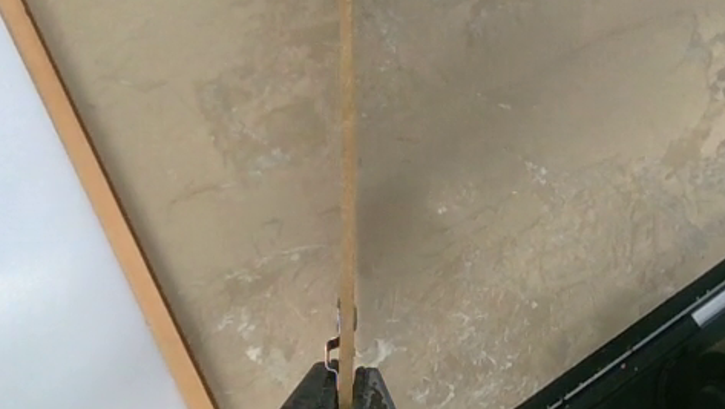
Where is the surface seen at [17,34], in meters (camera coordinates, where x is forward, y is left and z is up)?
(0.452, 0.227, 0.111)

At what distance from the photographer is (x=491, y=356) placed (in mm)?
425

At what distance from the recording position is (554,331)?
0.431 m

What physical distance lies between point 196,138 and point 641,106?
31.1 cm

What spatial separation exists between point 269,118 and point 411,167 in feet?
0.333

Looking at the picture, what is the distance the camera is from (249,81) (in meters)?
0.460

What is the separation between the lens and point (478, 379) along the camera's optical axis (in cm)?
42.1

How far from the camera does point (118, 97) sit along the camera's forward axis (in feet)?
1.486

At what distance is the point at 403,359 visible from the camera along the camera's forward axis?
42.2cm

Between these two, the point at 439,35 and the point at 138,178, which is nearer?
the point at 138,178

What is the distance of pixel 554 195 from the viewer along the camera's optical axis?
0.452m

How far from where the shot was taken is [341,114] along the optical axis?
1.501ft

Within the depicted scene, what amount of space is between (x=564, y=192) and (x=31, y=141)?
359mm

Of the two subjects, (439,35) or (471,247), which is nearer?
(471,247)

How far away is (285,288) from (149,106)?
15.3 cm

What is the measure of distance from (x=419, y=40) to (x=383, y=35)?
0.081ft

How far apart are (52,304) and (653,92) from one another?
434 mm

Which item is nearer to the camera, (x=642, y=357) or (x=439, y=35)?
(x=642, y=357)

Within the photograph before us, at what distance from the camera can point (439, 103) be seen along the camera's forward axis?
463mm

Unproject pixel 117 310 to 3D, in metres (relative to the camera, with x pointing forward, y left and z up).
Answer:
(0.420, 0.156, -0.068)

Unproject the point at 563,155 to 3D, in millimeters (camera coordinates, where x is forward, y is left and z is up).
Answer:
(459, -140, 34)
